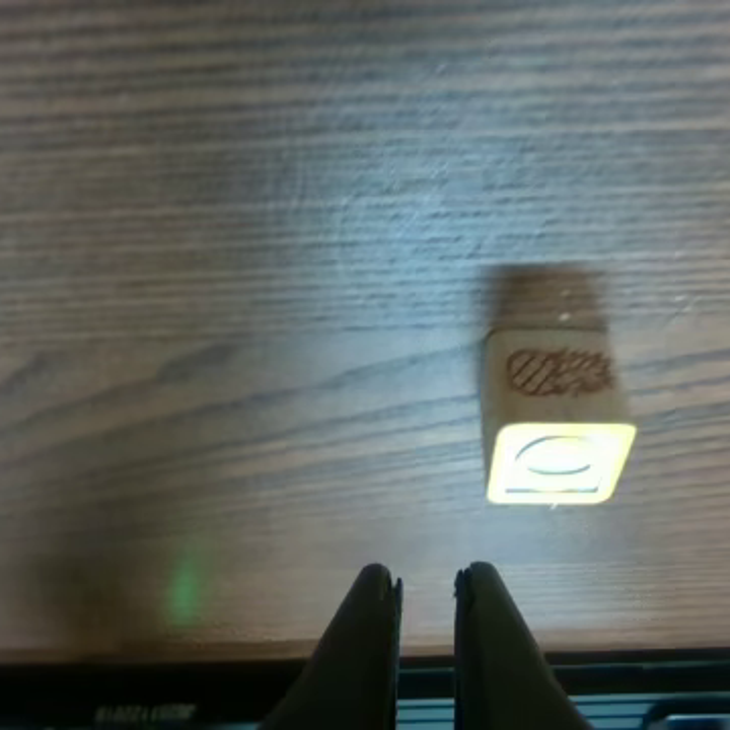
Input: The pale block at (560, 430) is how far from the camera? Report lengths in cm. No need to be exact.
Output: 14 cm
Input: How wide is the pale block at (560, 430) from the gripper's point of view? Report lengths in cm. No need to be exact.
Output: 3 cm
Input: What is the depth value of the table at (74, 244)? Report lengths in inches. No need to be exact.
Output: 6 in
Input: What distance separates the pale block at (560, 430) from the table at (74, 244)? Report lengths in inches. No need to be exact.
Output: 4 in
